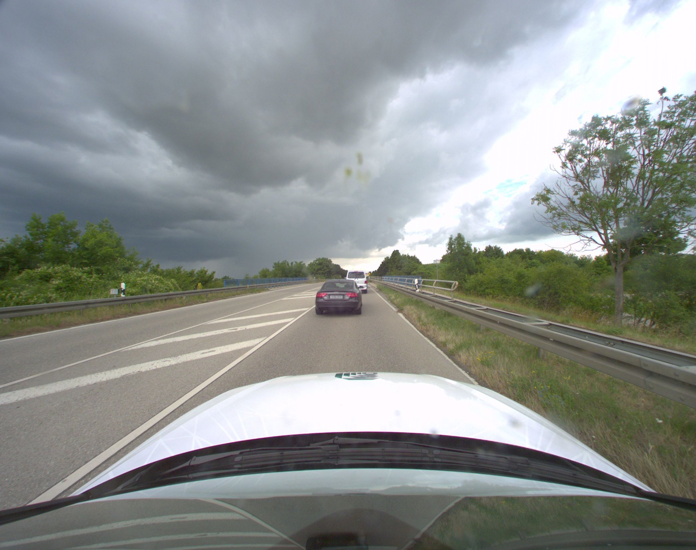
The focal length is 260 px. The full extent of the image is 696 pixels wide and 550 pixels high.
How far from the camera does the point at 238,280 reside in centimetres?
2423

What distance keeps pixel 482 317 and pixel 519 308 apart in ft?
18.5

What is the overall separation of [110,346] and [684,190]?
13.8 metres

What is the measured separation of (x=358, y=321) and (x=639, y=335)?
266 inches

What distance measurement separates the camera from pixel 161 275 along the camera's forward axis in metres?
19.3

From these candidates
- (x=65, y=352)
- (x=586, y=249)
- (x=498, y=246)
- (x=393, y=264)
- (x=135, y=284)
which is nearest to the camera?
(x=65, y=352)

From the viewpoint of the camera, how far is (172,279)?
1773cm

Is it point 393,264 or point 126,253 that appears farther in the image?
point 393,264

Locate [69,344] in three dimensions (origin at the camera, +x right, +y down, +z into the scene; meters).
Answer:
(-6.61, 1.65, 6.07)

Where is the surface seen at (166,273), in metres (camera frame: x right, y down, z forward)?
(-13.68, -0.02, 19.10)

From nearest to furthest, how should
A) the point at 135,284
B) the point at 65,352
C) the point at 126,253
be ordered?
the point at 65,352 < the point at 135,284 < the point at 126,253

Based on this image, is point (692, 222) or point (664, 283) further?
point (664, 283)

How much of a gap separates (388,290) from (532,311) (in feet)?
37.9

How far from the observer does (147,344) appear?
5.98 metres

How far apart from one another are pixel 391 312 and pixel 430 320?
3377 millimetres

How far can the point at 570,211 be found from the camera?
7909mm

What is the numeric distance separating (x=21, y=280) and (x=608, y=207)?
66.8 feet

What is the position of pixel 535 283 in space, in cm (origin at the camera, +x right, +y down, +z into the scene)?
(820, 43, 1167)

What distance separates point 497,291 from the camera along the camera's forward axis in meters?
15.3

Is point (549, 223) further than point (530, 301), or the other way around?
point (530, 301)

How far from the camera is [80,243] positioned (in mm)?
14723

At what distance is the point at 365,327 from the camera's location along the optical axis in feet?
25.4

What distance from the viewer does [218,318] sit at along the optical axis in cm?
958
